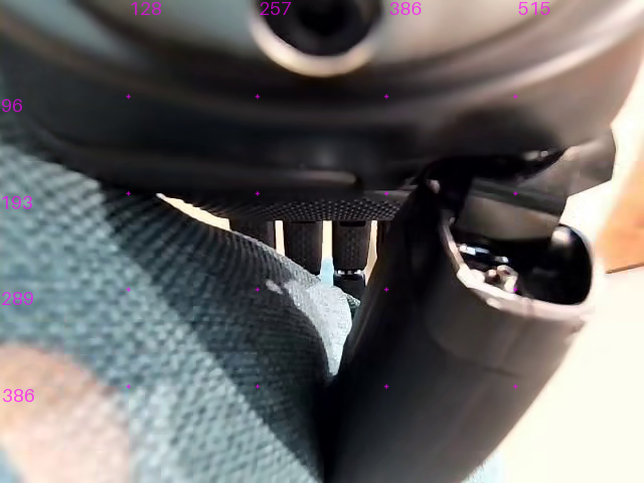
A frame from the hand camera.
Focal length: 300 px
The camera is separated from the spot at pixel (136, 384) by 5.5 centimetres.
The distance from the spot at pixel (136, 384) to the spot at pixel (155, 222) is 3.4 centimetres.
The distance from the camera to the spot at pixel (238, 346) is 7.1 centimetres.
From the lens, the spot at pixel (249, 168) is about 6.1 centimetres away.
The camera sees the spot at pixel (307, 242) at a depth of 14.0 centimetres.
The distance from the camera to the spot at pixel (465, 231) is 6.6 centimetres.
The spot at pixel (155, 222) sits 6.9 centimetres from the camera.
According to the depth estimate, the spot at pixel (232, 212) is 8.4 centimetres from the camera.
